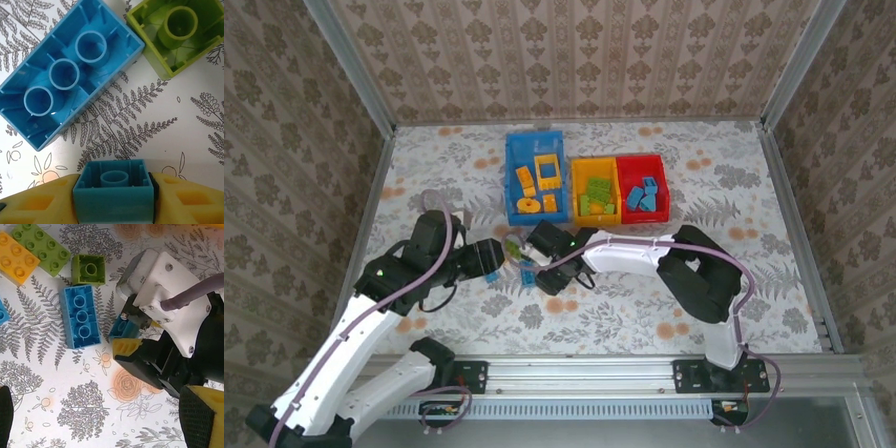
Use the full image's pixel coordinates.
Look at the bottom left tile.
The yellow brick located at [9, 256] lies to the gripper's left.
From the end effector fingertips to the green brick located at [41, 245] it is 218 mm.
The axial distance from the jaws to the yellow brick located at [9, 256] is 183 mm.
